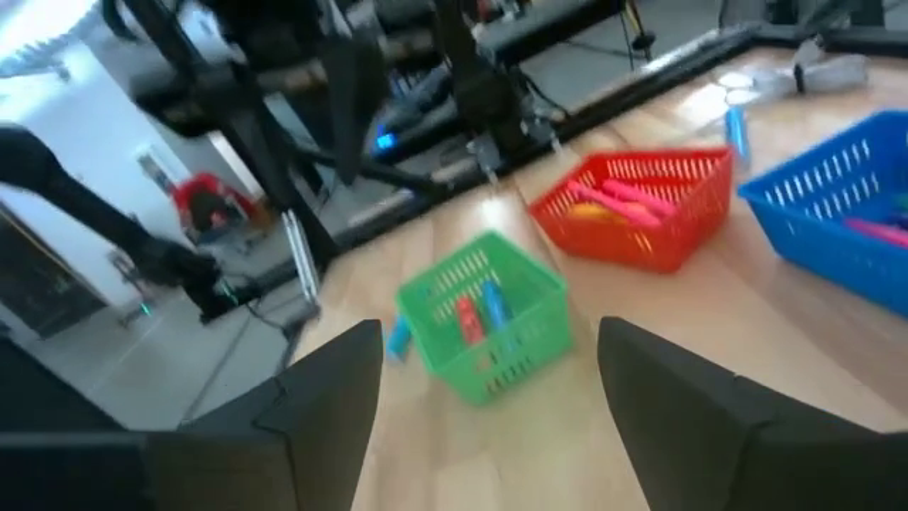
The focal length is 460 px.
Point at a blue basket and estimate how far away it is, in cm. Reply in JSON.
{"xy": [840, 183], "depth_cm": 31.3}
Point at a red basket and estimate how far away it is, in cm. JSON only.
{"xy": [678, 175], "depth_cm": 40.9}
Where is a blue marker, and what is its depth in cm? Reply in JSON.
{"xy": [399, 338], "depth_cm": 46.0}
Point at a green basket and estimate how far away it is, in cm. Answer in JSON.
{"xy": [484, 368], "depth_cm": 32.2}
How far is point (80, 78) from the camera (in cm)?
462.8
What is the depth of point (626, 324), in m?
0.099
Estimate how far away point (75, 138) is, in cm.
468.4
